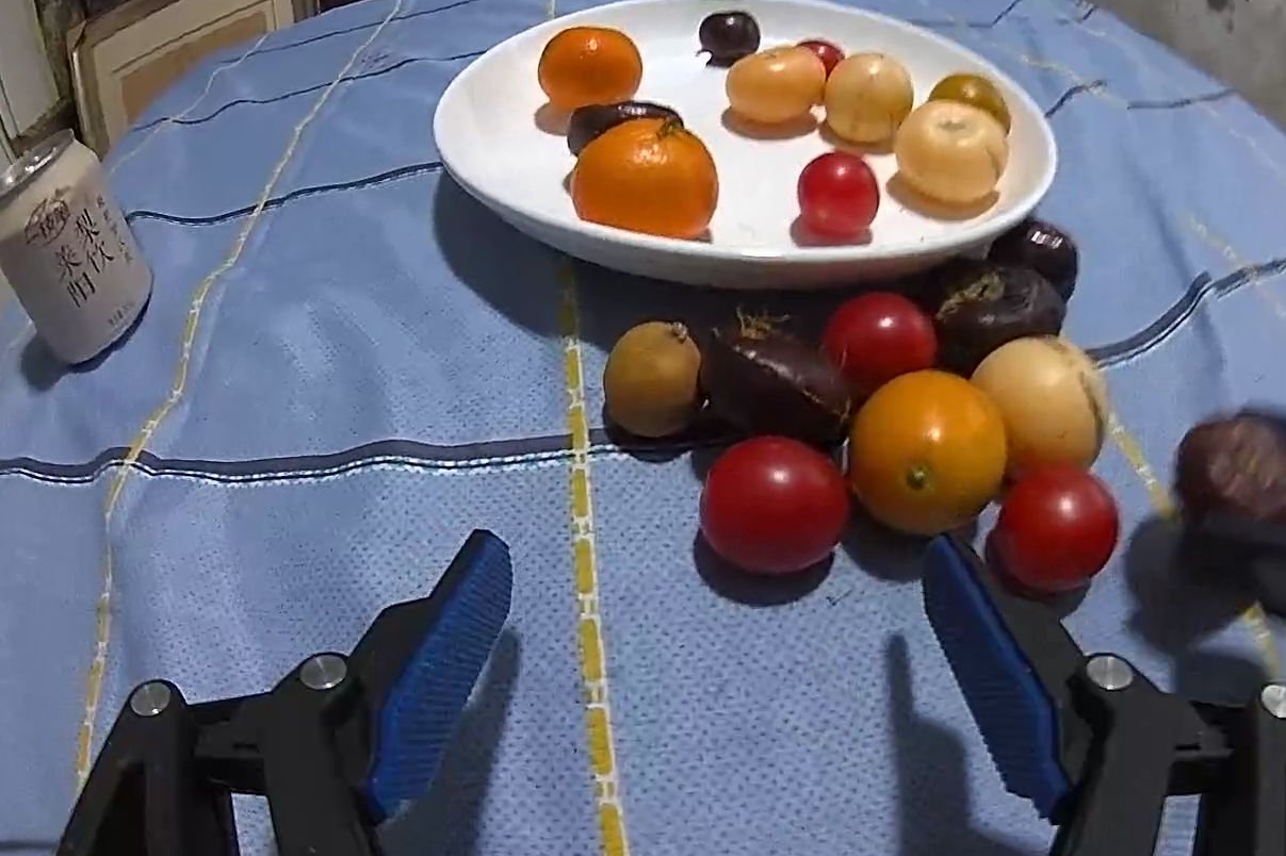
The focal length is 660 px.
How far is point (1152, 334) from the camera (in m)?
0.200
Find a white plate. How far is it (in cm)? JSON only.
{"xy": [490, 140], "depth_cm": 25.0}
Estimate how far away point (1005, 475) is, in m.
0.149
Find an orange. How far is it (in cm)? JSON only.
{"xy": [928, 451], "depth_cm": 12.9}
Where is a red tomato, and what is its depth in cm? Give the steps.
Pixel: (775, 505)
Opposite edges: (706, 482), (842, 532)
Apparent size = √((842 - 706)² + (532 - 482)²) = 145 px
Real size ≈ 3.1 cm
Depth = focal length · real size / apparent size = 660 · 3.1 / 145 = 14.1 cm
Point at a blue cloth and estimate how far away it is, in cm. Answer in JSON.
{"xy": [337, 389], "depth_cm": 18.0}
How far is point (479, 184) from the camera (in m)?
0.187
